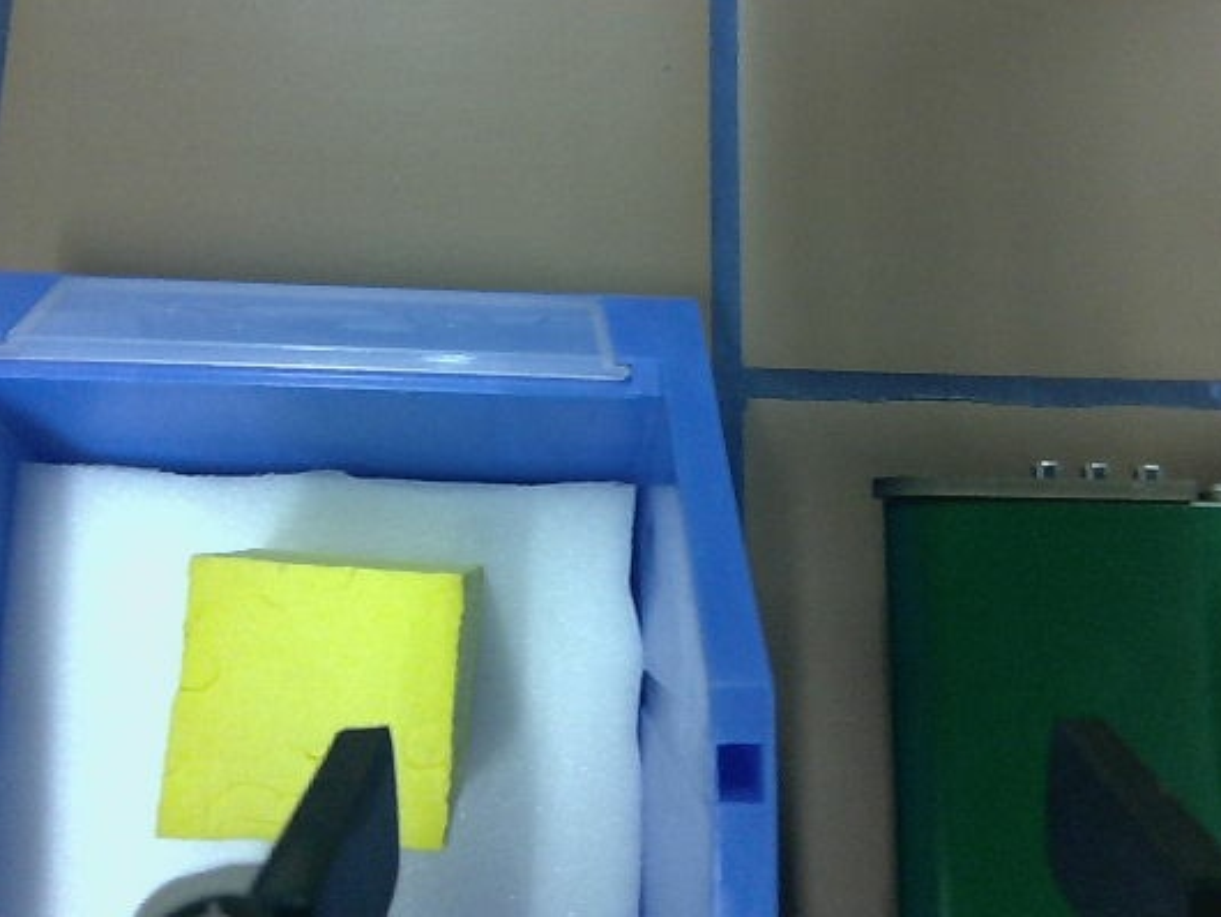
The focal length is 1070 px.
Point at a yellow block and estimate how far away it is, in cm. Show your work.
Pixel: (305, 650)
Edge pixels: (178, 692), (465, 714)
Apparent span = sqrt((465 - 178)**2 + (714 - 692)**2) = 288 px
Real span ~ 6.4 cm
Depth = focal length * real span / apparent span = 1070 * 6.4 / 288 = 23.8 cm
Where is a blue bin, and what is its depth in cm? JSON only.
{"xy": [141, 374], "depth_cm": 26.5}
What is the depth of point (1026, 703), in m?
0.27
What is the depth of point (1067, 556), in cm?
27.4
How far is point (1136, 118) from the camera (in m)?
0.37
